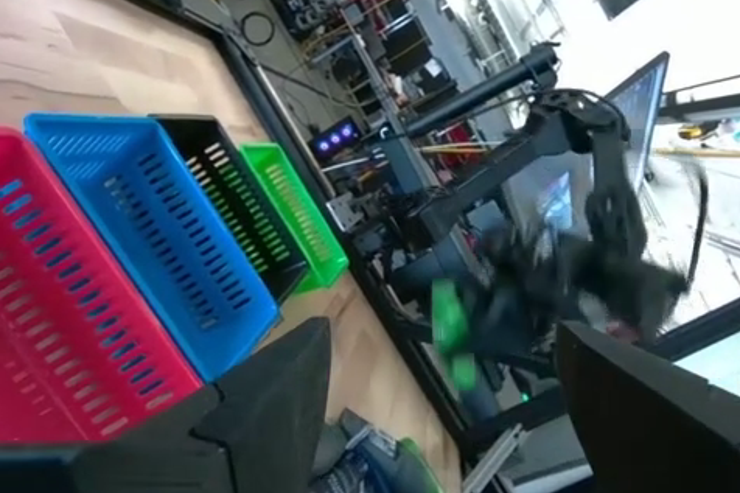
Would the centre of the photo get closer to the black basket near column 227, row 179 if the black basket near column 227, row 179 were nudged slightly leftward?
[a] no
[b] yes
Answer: a
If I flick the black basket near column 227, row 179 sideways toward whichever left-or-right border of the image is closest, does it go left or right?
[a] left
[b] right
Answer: a
